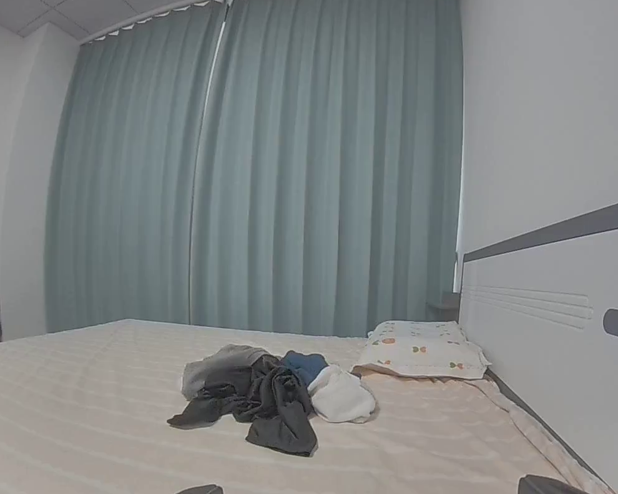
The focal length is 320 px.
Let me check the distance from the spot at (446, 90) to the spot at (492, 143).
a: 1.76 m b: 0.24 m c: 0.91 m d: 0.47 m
c: 0.91 m
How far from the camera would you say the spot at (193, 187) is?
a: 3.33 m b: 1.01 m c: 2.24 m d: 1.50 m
c: 2.24 m
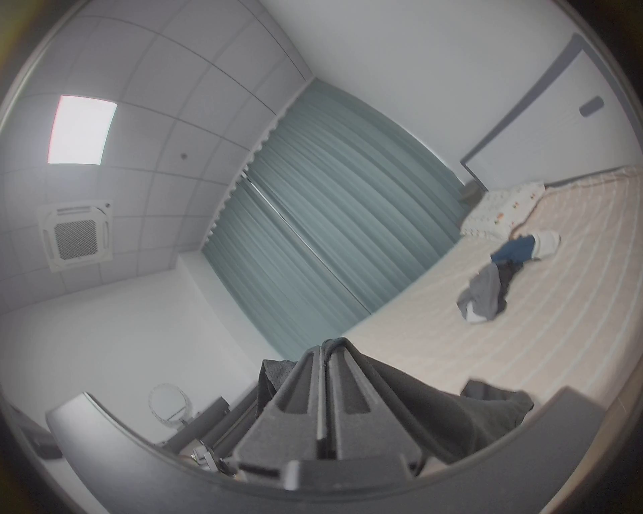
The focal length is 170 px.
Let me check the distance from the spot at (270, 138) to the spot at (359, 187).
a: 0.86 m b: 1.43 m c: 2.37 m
b: 1.43 m
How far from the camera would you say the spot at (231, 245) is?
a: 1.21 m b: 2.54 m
b: 2.54 m
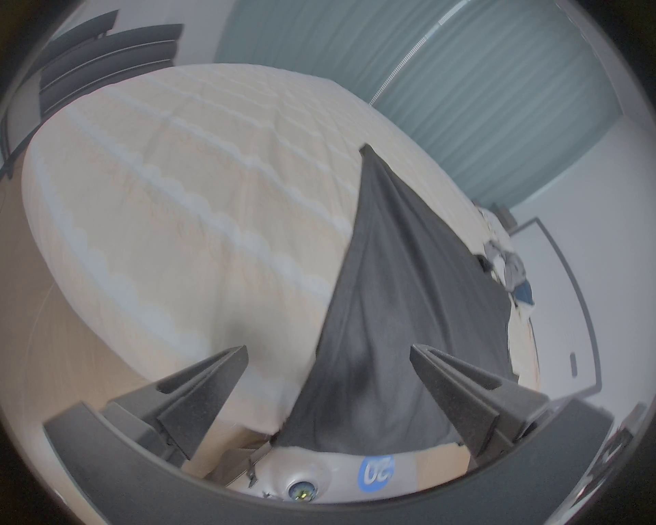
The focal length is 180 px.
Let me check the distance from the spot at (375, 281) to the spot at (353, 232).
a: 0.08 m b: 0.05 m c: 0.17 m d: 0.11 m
b: 0.05 m
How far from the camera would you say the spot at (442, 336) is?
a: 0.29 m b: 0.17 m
b: 0.17 m
